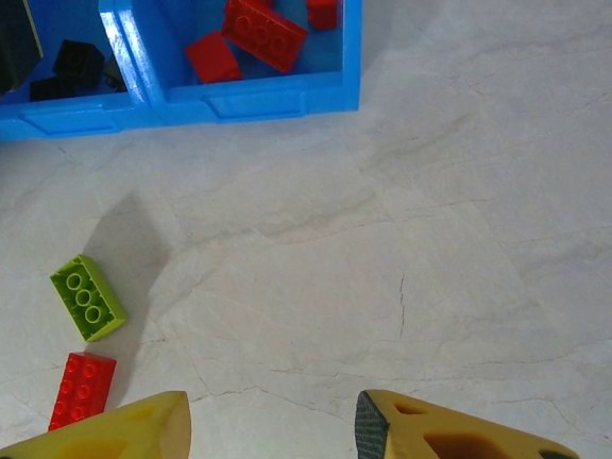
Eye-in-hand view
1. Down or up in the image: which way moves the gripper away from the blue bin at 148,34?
Down.
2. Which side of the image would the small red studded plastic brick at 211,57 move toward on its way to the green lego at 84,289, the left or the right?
Left.
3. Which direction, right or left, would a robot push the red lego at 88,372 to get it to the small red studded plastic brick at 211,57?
Right.
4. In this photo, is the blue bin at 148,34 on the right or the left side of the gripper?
Left.
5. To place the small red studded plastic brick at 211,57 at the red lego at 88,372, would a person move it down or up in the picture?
Down.
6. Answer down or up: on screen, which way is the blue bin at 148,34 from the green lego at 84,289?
Up.
